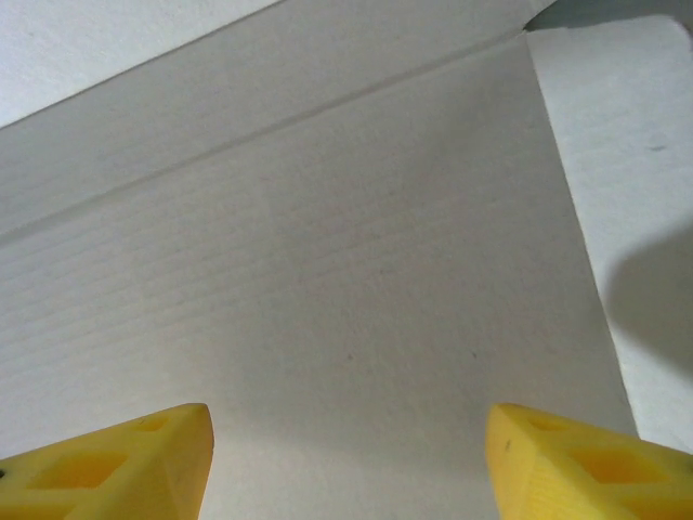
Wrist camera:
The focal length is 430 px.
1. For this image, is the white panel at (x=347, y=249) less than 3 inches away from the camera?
No.
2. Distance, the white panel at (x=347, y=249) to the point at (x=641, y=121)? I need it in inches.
Approximately 2.8 inches.
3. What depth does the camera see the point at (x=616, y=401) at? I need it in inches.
Approximately 3.9 inches.
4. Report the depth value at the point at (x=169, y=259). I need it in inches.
Approximately 4.4 inches.
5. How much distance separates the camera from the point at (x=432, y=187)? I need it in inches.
Approximately 3.9 inches.
